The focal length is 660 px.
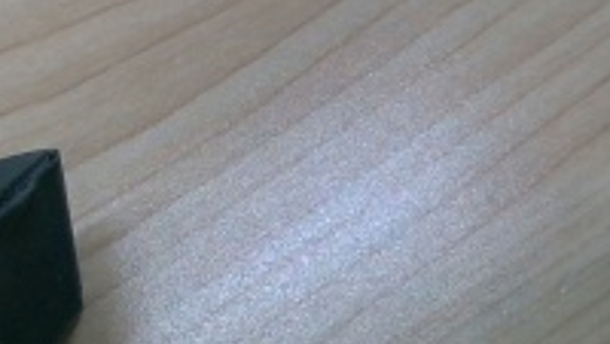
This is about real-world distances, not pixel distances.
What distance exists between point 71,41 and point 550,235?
0.287 ft

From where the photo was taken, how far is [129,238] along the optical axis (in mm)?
103

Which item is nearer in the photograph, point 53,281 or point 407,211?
point 53,281

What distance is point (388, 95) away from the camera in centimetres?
11.2

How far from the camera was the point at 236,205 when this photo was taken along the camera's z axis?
0.105 meters

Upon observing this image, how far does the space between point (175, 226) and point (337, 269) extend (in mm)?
26

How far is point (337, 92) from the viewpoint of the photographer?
0.113 meters

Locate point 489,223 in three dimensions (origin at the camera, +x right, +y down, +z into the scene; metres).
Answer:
(0.029, 0.008, 0.102)

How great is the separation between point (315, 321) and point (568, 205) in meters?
0.044

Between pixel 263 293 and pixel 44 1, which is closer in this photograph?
pixel 263 293

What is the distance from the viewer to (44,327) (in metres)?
0.081

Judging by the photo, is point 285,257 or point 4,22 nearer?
point 285,257

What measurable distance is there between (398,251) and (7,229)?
5.4cm

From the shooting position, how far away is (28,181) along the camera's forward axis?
0.079m

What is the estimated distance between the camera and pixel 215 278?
10.0 centimetres

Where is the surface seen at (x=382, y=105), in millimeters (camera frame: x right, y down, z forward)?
(13, -11, 112)

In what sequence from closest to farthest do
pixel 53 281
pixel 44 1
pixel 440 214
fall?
pixel 53 281
pixel 440 214
pixel 44 1

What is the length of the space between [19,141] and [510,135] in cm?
8.1

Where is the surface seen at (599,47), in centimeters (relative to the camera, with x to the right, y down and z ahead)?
(5.2, -2.2, 11.5)

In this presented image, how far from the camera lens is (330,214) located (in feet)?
0.340

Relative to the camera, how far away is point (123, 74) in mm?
116

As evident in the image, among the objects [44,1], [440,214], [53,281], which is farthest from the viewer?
[44,1]

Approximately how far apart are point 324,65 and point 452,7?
0.026 metres
